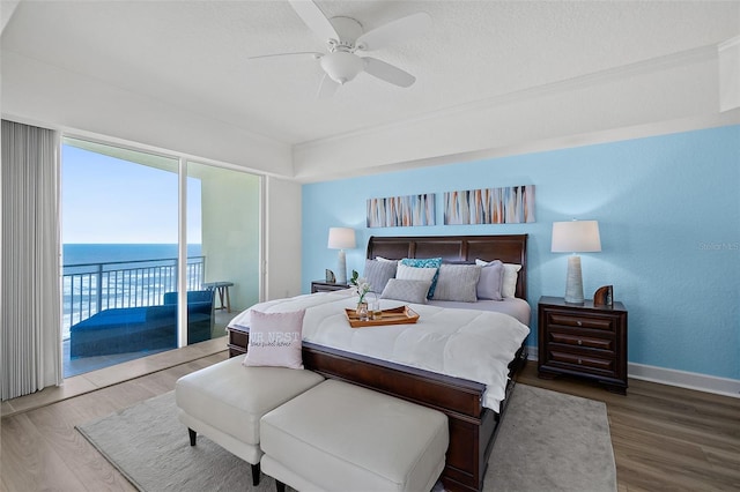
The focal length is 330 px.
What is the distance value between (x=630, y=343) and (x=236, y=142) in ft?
16.6

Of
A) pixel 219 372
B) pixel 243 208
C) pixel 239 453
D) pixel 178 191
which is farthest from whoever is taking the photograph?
pixel 243 208

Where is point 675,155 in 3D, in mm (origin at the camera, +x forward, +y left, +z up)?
(2998, -2791, 828)

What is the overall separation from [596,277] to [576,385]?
1100 millimetres

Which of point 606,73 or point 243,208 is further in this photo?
point 243,208

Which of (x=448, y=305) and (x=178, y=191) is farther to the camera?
(x=178, y=191)

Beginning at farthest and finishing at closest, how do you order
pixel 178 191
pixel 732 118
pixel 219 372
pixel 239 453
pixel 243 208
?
1. pixel 243 208
2. pixel 178 191
3. pixel 732 118
4. pixel 219 372
5. pixel 239 453

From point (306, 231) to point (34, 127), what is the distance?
3.48 metres

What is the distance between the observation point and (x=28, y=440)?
218 centimetres

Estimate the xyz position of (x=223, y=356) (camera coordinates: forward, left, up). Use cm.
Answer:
(378, 168, -127)

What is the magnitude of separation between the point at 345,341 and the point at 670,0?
2.96 metres

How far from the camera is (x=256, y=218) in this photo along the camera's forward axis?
513 centimetres

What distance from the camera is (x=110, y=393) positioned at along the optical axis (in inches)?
113

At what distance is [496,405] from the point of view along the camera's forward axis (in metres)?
1.72

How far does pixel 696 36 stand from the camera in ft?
7.70

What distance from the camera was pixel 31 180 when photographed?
2.82 m

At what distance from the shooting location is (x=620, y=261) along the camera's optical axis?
128 inches

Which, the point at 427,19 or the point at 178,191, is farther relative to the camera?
the point at 178,191

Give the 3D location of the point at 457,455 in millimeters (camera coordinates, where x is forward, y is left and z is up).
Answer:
(1772, -471, -1132)

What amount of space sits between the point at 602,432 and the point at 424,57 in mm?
3061

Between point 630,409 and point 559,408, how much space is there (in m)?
0.55

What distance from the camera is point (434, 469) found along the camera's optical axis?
5.18ft

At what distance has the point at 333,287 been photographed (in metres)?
4.64
